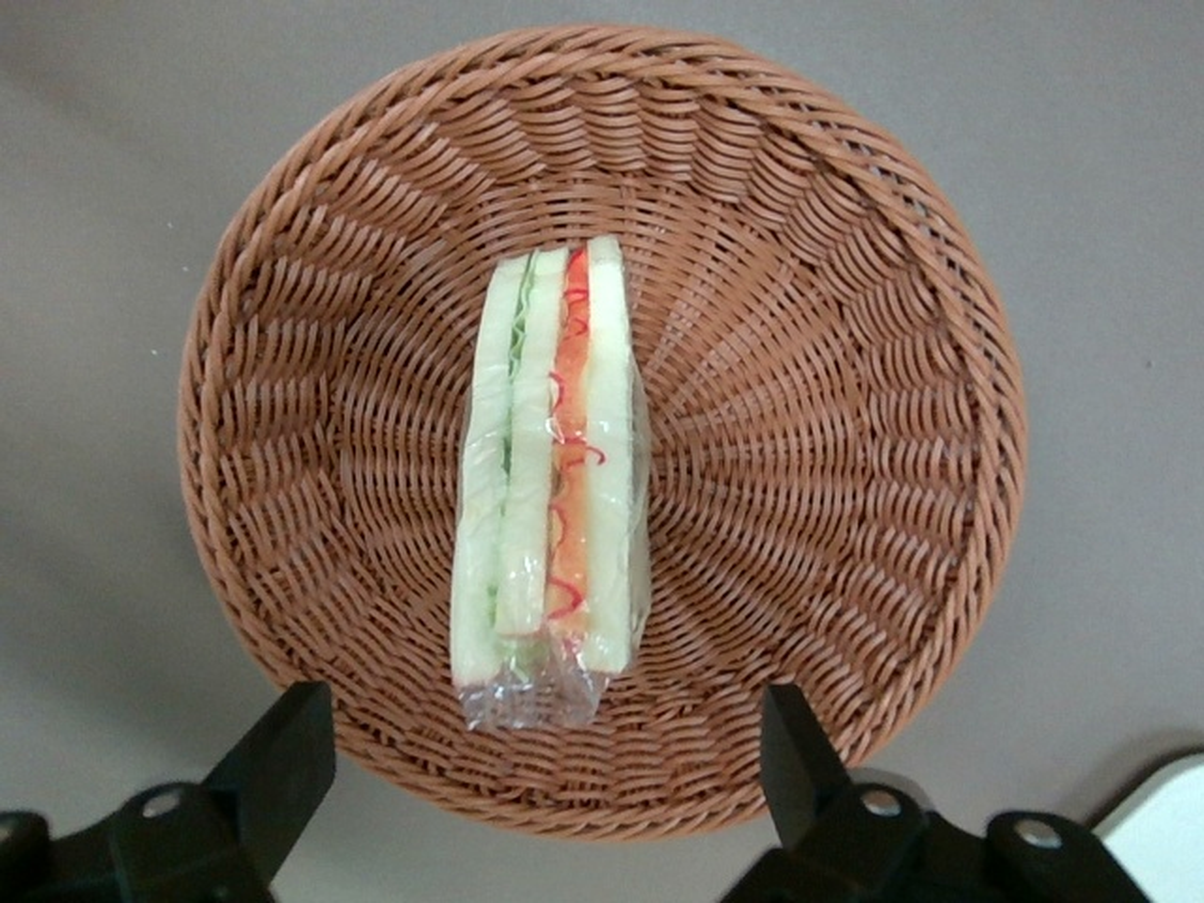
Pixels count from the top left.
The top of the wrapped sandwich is 13.4 centimeters above the table.
